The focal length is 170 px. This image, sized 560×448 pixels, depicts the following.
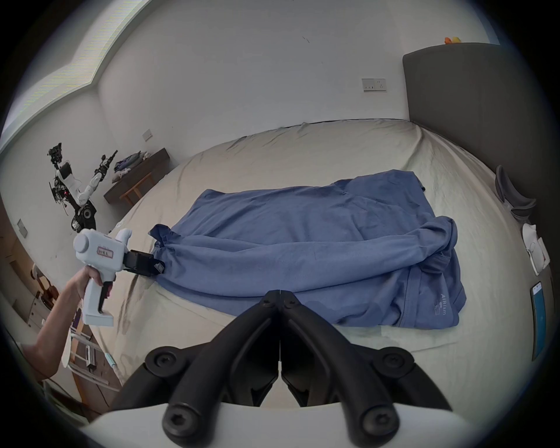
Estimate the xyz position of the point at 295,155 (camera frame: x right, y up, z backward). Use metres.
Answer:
(0.062, 0.268, -0.609)

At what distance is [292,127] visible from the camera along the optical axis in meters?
1.061

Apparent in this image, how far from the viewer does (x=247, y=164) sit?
66.8 centimetres

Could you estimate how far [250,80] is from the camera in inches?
35.21

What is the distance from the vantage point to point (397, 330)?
140mm

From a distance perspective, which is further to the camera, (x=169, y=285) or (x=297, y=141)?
(x=297, y=141)

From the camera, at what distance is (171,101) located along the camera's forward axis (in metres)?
1.025

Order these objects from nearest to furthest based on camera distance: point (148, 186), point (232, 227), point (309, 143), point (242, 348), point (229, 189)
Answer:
point (242, 348), point (232, 227), point (229, 189), point (309, 143), point (148, 186)

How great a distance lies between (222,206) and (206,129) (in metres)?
1.190

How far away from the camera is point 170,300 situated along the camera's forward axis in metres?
0.260

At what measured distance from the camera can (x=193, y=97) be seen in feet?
3.303

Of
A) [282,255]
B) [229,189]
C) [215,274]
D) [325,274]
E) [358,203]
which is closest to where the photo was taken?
[325,274]

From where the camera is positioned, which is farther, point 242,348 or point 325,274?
point 325,274

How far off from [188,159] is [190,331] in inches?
61.52

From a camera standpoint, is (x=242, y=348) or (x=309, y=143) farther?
(x=309, y=143)

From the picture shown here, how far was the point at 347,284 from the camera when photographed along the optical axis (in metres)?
0.190

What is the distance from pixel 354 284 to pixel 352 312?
3.6 cm

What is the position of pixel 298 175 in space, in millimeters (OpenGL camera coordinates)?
(55, 147, -479)

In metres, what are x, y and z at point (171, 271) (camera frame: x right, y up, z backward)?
(-0.243, -0.105, -0.310)

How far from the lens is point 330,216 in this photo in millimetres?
312

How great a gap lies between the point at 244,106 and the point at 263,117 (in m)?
0.175

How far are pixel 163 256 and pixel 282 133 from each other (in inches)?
38.05

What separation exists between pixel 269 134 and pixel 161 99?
3.897ft
